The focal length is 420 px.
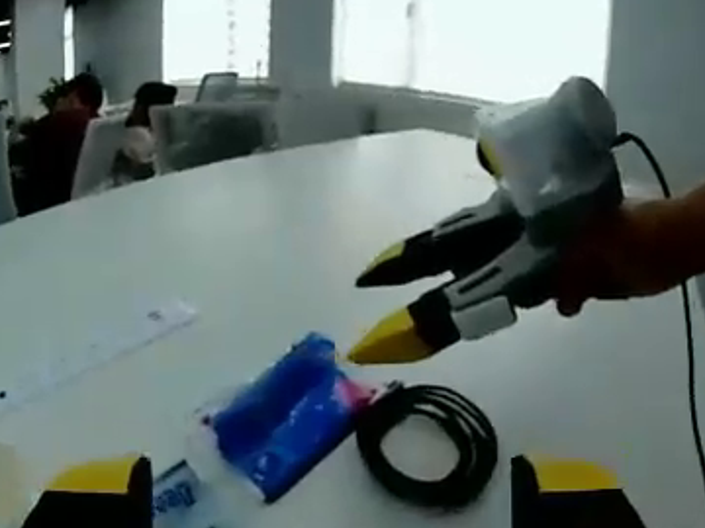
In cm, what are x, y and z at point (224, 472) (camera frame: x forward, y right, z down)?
(25.5, -8.9, 14.5)

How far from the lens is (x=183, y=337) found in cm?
40.6

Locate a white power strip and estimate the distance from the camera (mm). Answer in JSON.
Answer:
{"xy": [81, 356], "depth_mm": 363}

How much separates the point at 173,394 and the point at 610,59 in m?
2.12

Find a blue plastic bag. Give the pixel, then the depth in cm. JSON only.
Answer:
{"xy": [284, 411], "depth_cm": 30.1}

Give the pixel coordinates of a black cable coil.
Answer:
(427, 444)

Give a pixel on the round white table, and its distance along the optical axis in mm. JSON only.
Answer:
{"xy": [269, 239], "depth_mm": 629}

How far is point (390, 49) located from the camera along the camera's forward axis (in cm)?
244.3

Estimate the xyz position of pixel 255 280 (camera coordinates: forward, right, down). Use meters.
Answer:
(0.516, -0.122, 0.021)

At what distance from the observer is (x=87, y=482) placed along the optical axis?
7.6 centimetres

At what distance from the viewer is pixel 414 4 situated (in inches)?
86.03

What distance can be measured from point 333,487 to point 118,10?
614.9cm

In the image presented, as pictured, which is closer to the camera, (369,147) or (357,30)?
(369,147)

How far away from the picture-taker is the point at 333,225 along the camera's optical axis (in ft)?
2.23

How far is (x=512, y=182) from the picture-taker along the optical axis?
20.4 cm

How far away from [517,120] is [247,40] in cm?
367.6

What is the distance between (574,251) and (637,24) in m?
1.98

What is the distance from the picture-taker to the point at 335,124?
2.88 meters

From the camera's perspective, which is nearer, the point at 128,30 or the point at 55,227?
the point at 55,227

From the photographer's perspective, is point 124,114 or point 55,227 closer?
point 55,227

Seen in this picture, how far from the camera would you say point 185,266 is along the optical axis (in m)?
0.54
